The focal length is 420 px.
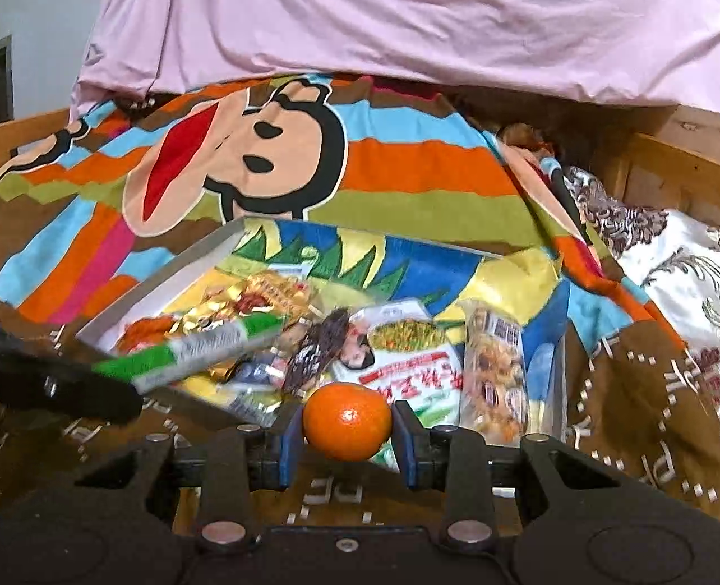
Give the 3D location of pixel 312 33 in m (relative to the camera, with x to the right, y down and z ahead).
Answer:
(-0.084, -0.479, 0.667)

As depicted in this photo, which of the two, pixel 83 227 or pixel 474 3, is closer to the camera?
pixel 83 227

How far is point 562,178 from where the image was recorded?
514mm

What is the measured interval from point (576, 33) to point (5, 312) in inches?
32.35

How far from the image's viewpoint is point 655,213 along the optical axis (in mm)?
404

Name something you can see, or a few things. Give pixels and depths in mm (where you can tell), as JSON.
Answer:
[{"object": "gold packet", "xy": [230, 316]}, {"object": "small orange", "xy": [347, 419], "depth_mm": 130}]

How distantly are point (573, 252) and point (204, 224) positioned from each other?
1.376ft

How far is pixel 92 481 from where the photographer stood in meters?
0.06

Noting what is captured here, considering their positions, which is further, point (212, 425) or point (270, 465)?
point (212, 425)

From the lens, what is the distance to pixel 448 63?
0.59 meters

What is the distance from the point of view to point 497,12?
1.733 ft

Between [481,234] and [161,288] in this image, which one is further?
[481,234]

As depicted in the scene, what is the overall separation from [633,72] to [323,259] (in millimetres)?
561

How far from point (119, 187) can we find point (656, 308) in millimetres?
600

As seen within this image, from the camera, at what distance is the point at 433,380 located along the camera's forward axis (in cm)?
26.9

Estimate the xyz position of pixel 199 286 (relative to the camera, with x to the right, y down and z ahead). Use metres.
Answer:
(-0.162, -0.007, 0.403)

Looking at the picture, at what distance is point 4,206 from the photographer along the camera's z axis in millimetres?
396

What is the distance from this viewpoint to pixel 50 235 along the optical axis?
386 millimetres
